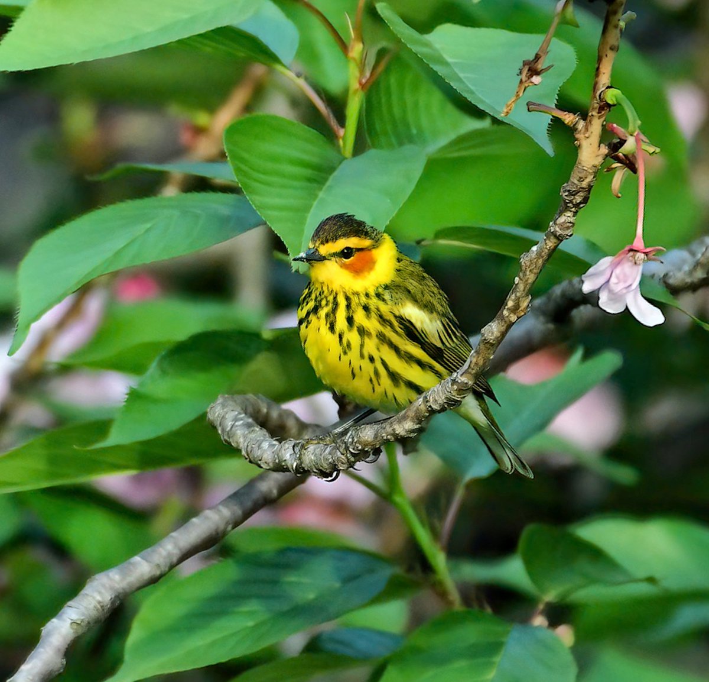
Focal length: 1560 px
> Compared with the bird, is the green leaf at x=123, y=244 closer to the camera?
Yes
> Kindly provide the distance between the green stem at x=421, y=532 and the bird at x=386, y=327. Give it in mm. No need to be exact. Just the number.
97
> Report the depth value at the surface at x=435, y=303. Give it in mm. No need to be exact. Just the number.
645
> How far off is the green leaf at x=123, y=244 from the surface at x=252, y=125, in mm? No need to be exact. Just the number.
58
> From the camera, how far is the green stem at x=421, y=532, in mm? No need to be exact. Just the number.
565
